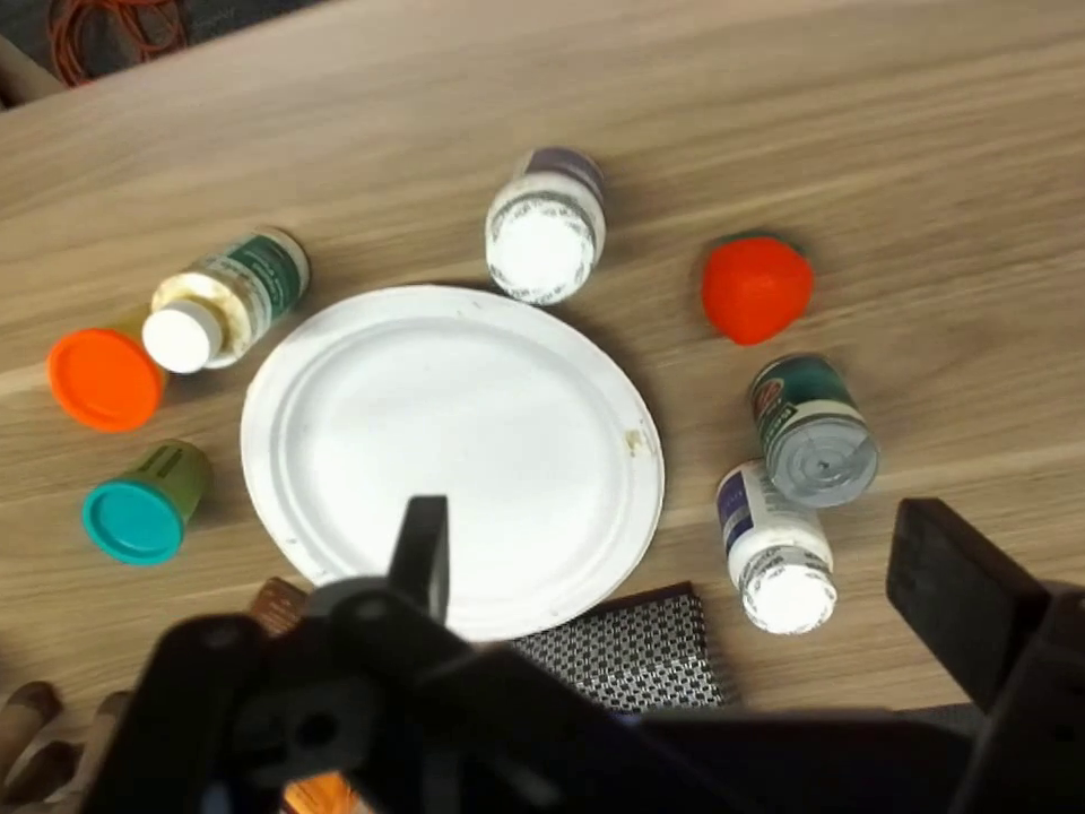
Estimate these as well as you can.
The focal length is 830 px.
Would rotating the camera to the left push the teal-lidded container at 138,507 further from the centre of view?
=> no
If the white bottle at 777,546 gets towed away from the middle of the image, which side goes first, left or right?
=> right
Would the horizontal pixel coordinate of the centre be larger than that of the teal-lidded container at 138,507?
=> yes
